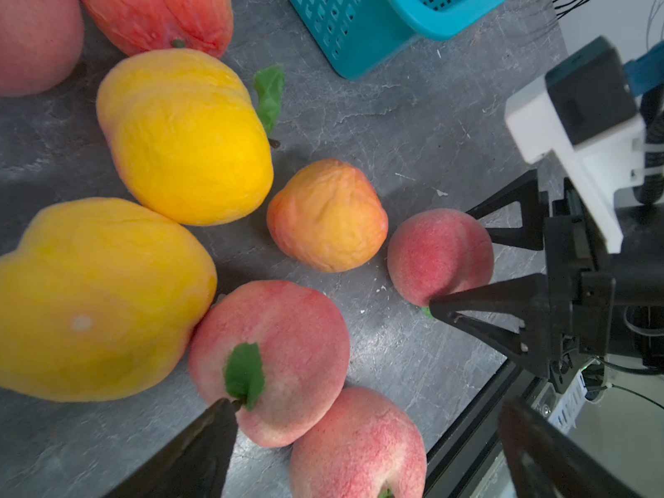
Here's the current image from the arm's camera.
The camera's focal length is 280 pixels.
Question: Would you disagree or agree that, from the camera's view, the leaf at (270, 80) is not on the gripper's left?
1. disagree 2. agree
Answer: 1

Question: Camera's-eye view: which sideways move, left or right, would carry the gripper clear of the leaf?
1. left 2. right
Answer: 2

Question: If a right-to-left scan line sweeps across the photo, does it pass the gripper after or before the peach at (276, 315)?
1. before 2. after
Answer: 1

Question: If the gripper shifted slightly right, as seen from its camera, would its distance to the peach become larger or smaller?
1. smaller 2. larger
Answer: 2

